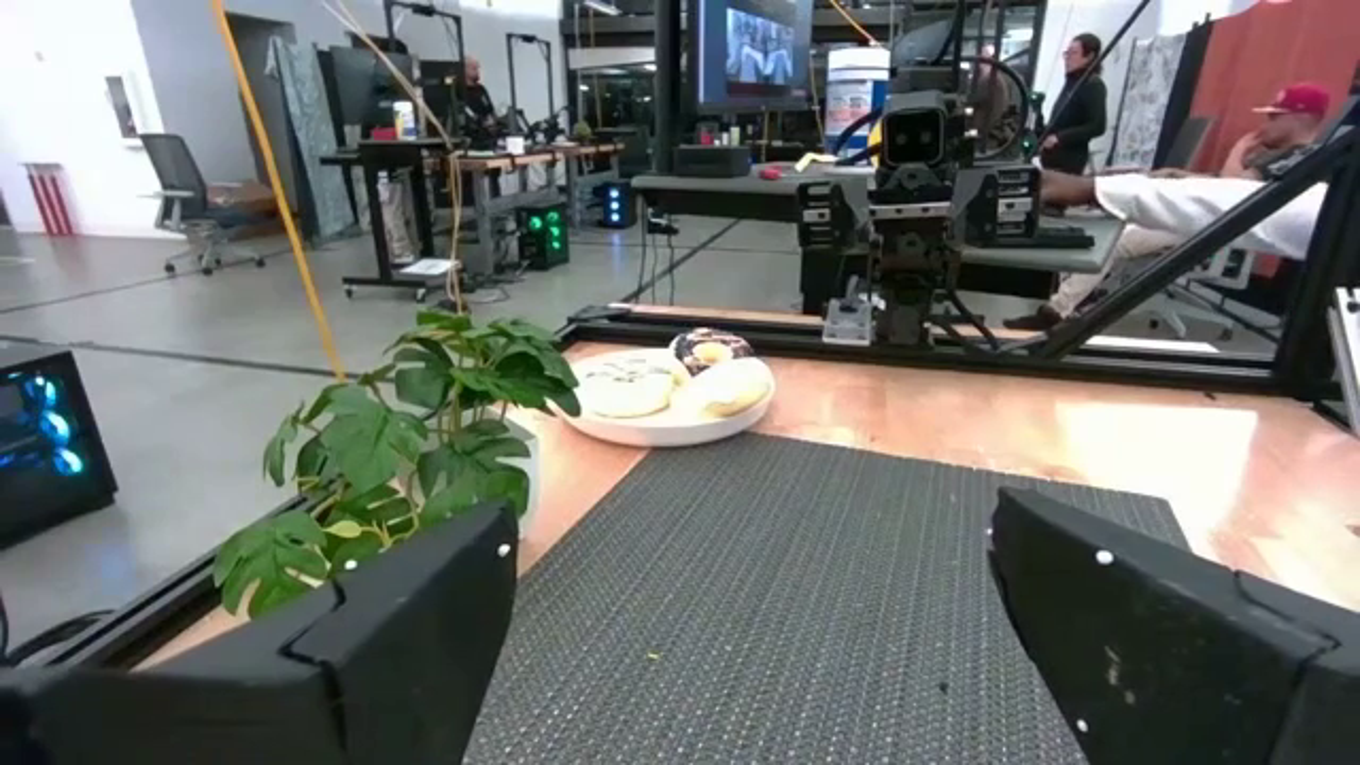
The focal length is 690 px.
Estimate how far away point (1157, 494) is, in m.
0.475
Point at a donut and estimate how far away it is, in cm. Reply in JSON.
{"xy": [706, 347], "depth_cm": 64.7}
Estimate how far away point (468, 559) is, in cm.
8.5
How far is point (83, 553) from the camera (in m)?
1.846
